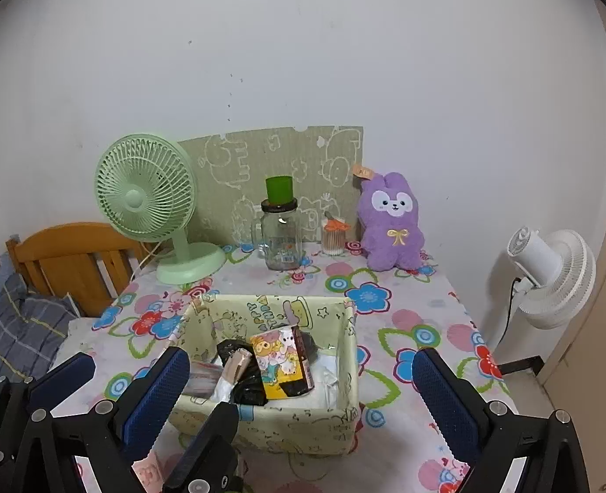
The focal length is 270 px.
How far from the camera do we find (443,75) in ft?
1.59

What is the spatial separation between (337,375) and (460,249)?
0.59 meters

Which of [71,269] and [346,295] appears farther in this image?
[71,269]

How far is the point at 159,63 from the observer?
48.9cm

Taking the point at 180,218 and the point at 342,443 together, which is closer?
the point at 342,443

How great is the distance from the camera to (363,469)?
199 mm

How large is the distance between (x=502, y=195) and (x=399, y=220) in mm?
384

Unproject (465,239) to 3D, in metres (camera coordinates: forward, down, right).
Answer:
(0.666, -0.028, 0.459)

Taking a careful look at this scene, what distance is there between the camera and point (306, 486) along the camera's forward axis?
0.19 m

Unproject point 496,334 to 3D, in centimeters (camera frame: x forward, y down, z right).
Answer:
(66.3, 26.3, 62.0)

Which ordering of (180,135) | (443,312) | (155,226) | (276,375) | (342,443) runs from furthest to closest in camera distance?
(180,135)
(155,226)
(443,312)
(276,375)
(342,443)

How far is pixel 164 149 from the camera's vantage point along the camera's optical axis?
1.290 feet

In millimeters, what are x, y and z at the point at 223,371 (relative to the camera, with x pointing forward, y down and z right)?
(266, 136, -89)

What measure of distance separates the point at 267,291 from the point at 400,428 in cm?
33.8

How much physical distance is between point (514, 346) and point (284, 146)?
4.060ft

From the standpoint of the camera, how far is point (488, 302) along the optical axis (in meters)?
0.75

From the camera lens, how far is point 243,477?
19.2 cm

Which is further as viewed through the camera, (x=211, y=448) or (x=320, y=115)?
(x=320, y=115)

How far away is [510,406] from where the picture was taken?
22.6 centimetres

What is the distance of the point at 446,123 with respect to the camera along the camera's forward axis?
53.9cm

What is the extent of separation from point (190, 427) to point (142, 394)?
0.665ft

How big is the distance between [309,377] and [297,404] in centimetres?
3.1

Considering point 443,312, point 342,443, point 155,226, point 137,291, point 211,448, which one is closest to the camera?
point 211,448
